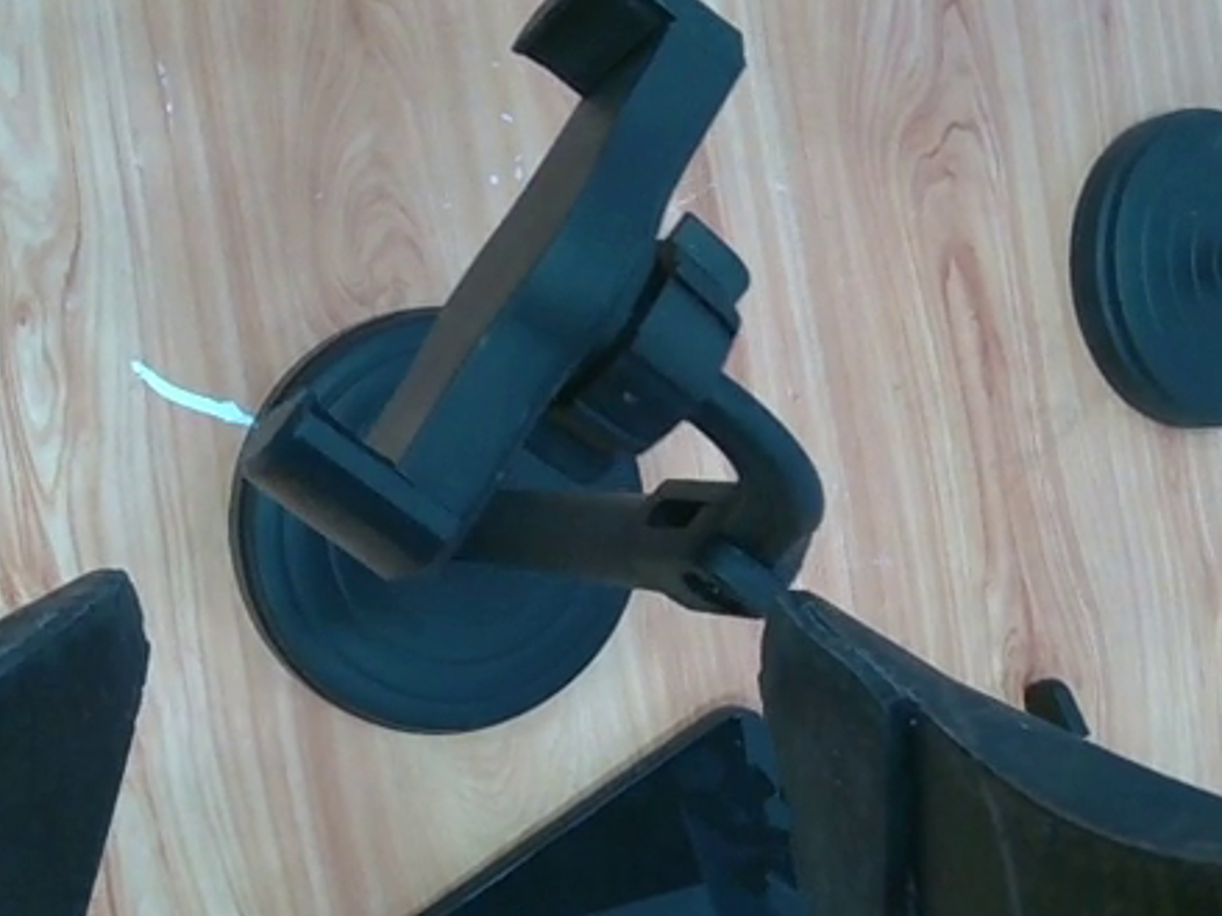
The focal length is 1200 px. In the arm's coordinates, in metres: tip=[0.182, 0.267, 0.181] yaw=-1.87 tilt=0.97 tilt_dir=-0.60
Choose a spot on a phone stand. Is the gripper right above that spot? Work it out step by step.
Phone stand: at (452, 535)
Going straight down, the gripper lands at: (218, 554)
Error right in the picture ≈ -0.008 m (measured parallel to the ground, though from here the point appears right of the landing spot)
Error up in the picture ≈ 0.009 m
Picture right, in the arm's axes = (cos(yaw), sin(yaw)) = (cos(-1.87), sin(-1.87)) = (-0.295, -0.956)
Picture up, in the arm's axes = (-sin(yaw), cos(yaw)) = (0.956, -0.295)
Move = error right × picture right + error up × picture up = -0.008 × (-0.295, -0.956) + 0.009 × (0.956, -0.295) = (0.011, 0.005) m
Target = tip + move = (0.182, 0.267) + (0.011, 0.005) = (0.193, 0.272) m
Distance to move = √(0.011² + 0.005²) = 0.012 m
Lined up (within 0.02 m)? 0.012 < 0.02, so yes
